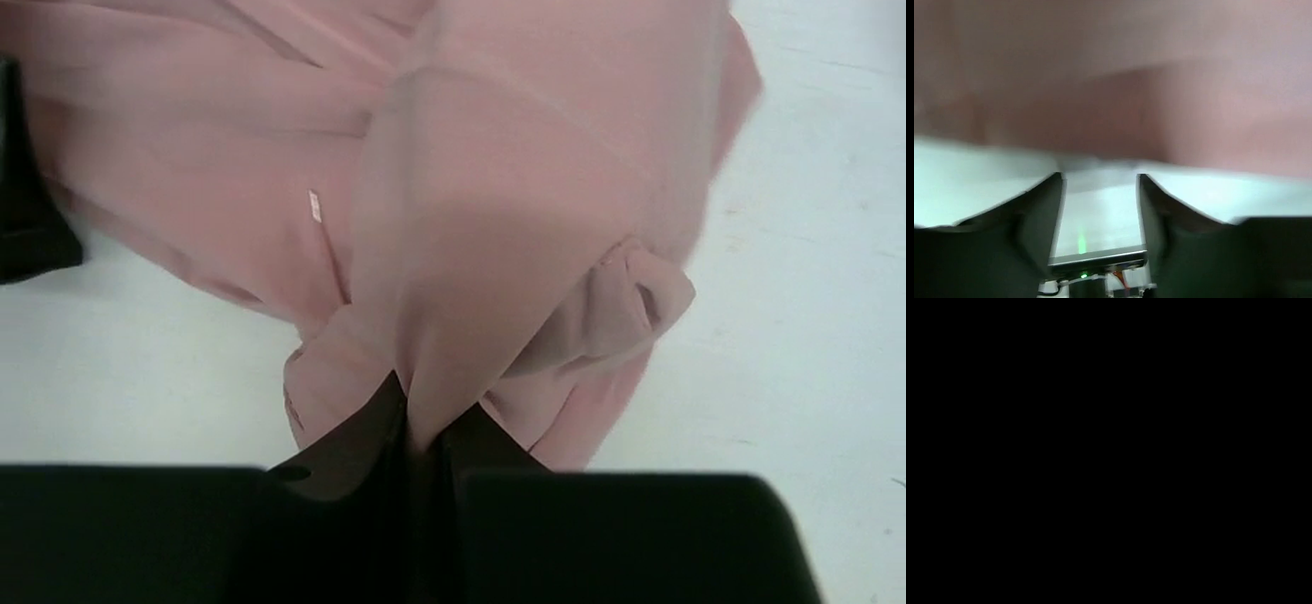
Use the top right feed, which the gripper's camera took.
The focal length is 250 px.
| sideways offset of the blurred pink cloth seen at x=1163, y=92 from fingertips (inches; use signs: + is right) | 1 |
